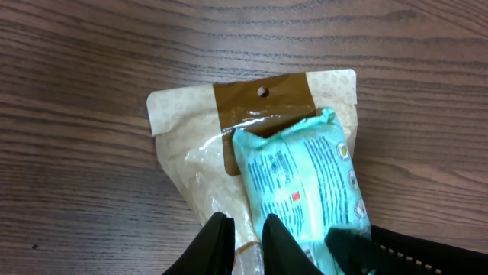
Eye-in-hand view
* **the small teal packet at <295, 164> left or right of hand:** right
* **the small teal packet at <295, 164> along-axis offset from the fingertips:** 5.8 centimetres
